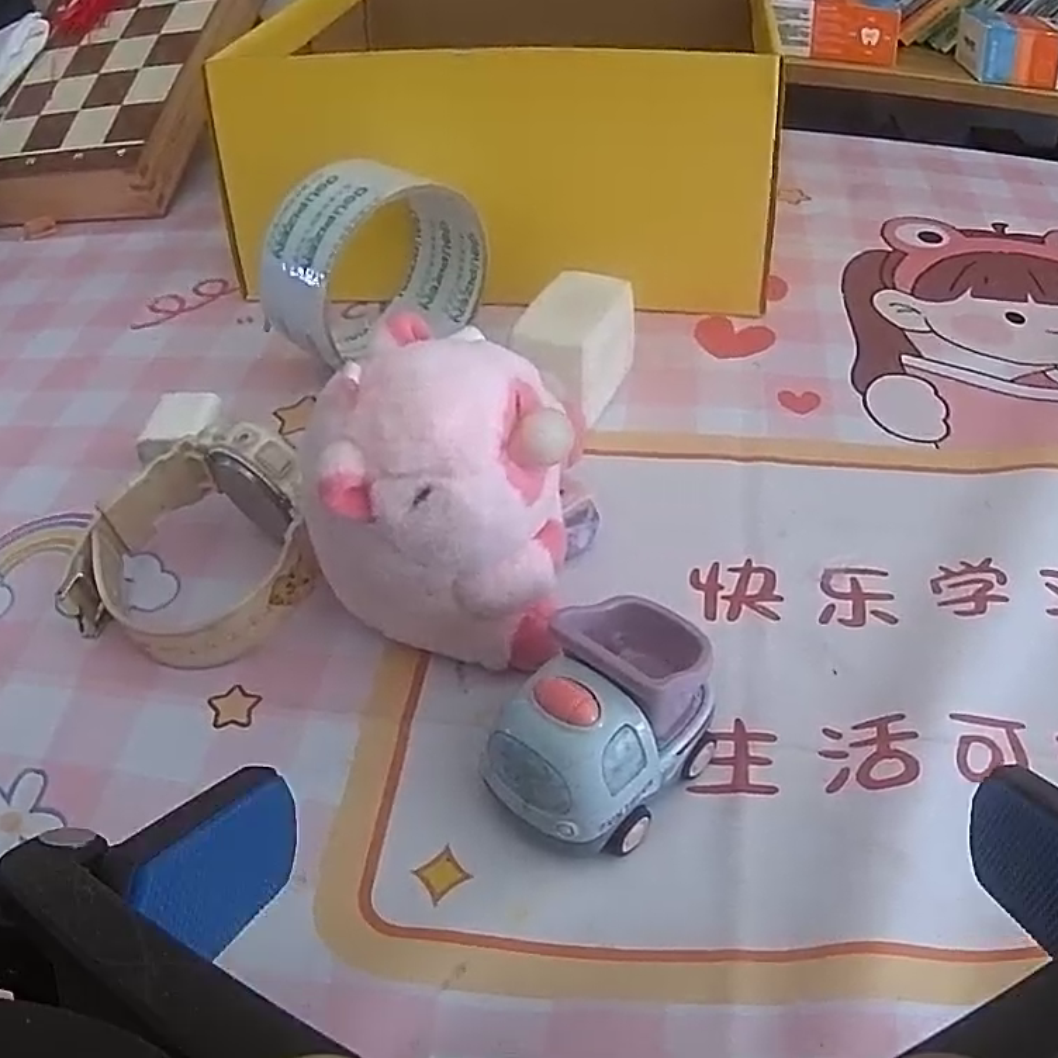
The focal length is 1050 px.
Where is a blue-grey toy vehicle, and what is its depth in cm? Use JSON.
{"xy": [611, 722], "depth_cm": 23.7}
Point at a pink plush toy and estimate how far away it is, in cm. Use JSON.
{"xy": [439, 449], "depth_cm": 22.7}
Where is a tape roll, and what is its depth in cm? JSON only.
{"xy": [322, 214], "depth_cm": 35.6}
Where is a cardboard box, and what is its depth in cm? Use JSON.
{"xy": [604, 106], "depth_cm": 38.4}
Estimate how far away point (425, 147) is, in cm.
40.1
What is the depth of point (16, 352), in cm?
43.4
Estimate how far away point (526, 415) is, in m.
0.243
